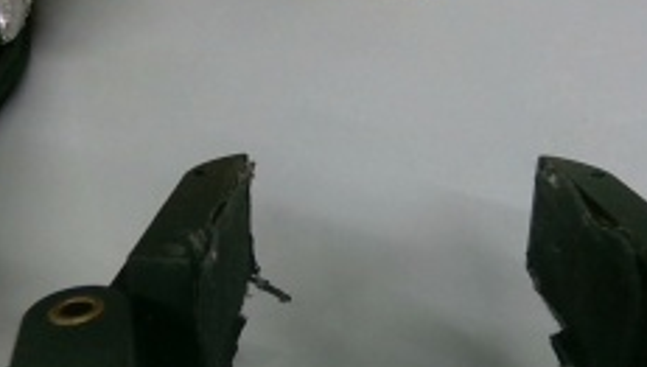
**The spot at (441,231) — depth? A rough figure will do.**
136 millimeters

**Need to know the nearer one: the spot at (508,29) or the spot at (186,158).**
the spot at (186,158)

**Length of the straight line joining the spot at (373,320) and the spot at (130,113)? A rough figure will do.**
81 millimeters

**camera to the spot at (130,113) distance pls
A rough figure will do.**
155 millimeters

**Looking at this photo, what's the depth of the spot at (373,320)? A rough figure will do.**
125 millimeters

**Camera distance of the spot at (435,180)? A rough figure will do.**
144 millimeters

